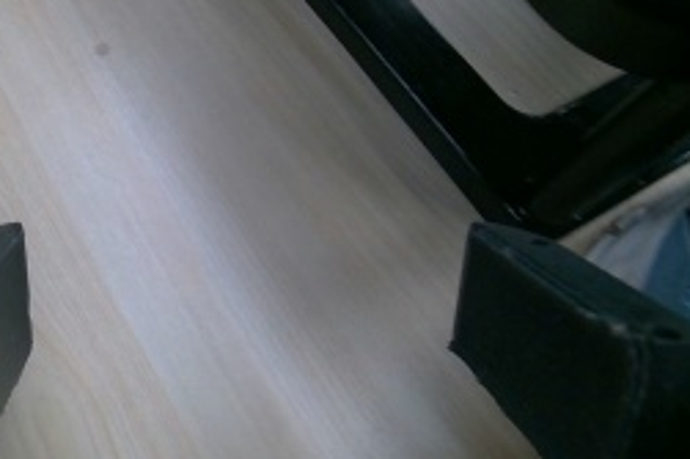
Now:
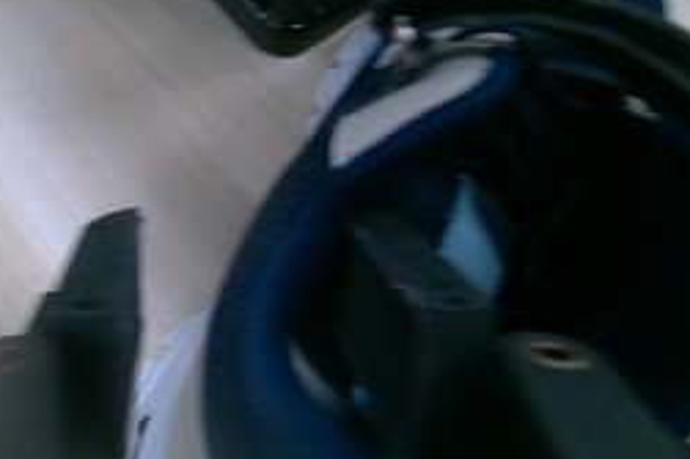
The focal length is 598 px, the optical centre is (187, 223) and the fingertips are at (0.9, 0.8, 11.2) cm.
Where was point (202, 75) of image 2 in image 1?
[445, 263]
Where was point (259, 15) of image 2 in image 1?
[513, 214]
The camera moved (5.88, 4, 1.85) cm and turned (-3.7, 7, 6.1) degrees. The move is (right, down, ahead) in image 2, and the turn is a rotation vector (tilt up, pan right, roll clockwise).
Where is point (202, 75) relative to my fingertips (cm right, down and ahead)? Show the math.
In image 1: (445, 263)
Lens distortion: small
Without the rotation = (445, 263) rotated by (3.7, -7, -6.1) degrees = (363, 201)
Parallax in x = 363 − 202 = 161 px
Pixels from centre = 363 − 187 = 176 px
Depth = (focal length × move right − pixels from centre × move ahead) / parallax = (598 × 5.88 − 176 × 1.85) / 161 = (3516.24 − 325.6) / 161 = 3190.64 / 161 = 19.8 cm
Right of the camera = (x − centre x) × depth / focal length = (202 − 187) × 19.8 / 598 = 0.5 cm
Down from the camera = (y − centre y) × depth / focal length = (75 − 223) × 19.8 / 598 = -4.9 cm
Offset = (right, down, depth) − fingertips = (0.5, -4.9, 19.8) − (0.9, 0.8, 11.2) = (-0.4, -5.7, 8.6) cm
Between the fingers? no
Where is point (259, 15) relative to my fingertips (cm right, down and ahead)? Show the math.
In image 1: (513, 214)
Lens distortion: small
Without the rotation = (513, 214) rotated by (3.7, -7, -6.1) degrees = (421, 148)
Parallax in x = 421 − 259 = 162 px
Pixels from centre = 421 − 187 = 234 px
Depth = (focal length × move right − pixels from centre × move ahead) / parallax = (598 × 5.88 − 234 × 1.85) / 162 = (3516.24 − 432.9) / 162 = 3083.34 / 162 = 19.0 cm
Right of the camera = (x − centre x) × depth / focal length = (259 − 187) × 19.0 / 598 = 2.3 cm
Down from the camera = (y − centre y) × depth / focal length = (15 − 223) × 19.0 / 598 = -6.6 cm
Offset = (right, down, depth) − fingertips = (2.3, -6.6, 19.0) − (0.9, 0.8, 11.2) = (1.4, -7.4, 7.8) cm
Between the fingers? no
